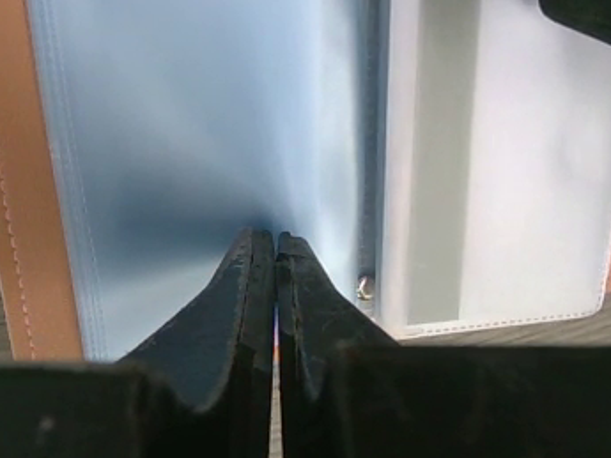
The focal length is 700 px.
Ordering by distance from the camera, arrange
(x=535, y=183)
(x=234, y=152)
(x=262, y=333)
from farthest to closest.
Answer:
1. (x=535, y=183)
2. (x=234, y=152)
3. (x=262, y=333)

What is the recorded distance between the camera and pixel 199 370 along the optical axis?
79 mm

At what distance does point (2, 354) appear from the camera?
0.149 meters

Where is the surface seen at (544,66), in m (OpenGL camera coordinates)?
(0.053, 0.036, -0.151)

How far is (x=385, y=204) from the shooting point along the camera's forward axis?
0.155 m

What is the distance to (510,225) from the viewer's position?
0.165 m

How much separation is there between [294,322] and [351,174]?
6.3cm

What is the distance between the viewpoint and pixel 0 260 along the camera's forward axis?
137mm

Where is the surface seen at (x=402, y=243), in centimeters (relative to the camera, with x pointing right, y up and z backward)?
(2.2, -0.3, -15.9)

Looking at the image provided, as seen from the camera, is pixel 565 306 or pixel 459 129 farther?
pixel 565 306

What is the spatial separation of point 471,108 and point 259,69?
0.156 feet

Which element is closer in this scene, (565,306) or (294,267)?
(294,267)

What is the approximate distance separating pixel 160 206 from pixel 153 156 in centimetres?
1.1

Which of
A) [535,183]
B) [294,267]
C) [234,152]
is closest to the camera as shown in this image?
[294,267]

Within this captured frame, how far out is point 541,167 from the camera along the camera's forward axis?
16.2 cm

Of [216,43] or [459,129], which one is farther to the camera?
[459,129]

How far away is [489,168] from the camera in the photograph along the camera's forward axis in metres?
0.157

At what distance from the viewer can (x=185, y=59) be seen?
0.130m

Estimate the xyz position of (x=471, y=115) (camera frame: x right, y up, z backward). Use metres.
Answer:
(0.036, 0.025, -0.150)

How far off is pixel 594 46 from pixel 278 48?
2.87 inches

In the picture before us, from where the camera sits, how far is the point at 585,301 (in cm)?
18.2

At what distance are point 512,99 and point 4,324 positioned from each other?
0.392 feet

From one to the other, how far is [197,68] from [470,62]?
0.188 ft
